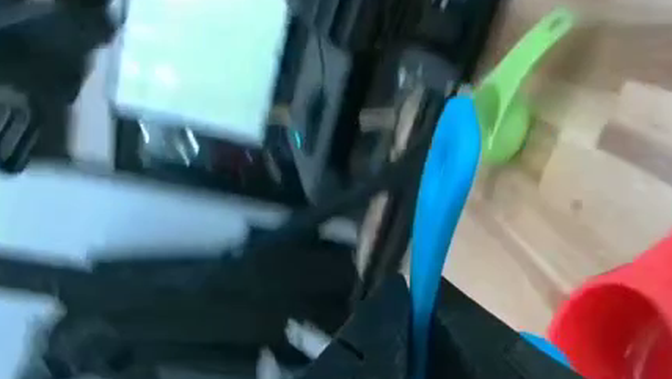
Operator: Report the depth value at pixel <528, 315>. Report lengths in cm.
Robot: 34.2
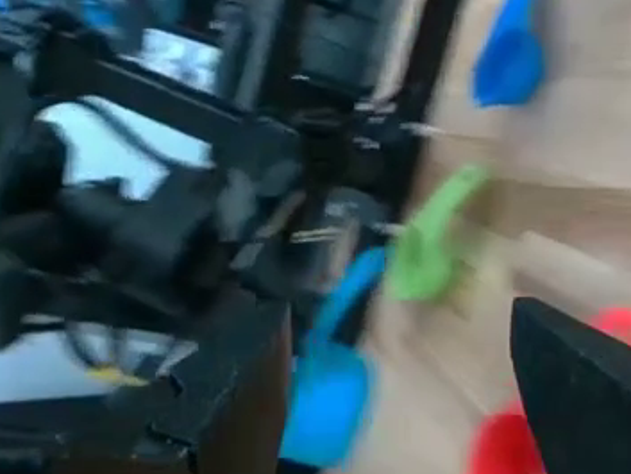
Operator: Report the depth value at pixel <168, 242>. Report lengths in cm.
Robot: 31.9
